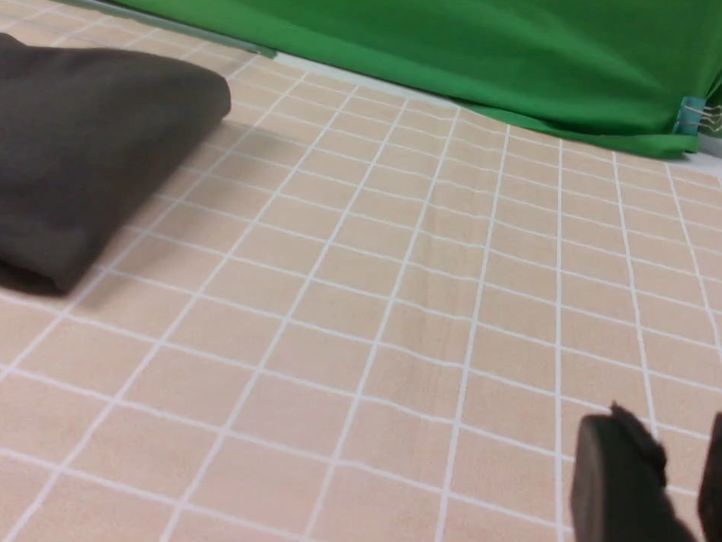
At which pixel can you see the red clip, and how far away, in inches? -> not in view
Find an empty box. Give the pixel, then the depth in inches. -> no empty box in view
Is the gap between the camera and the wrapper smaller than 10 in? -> wrapper not found
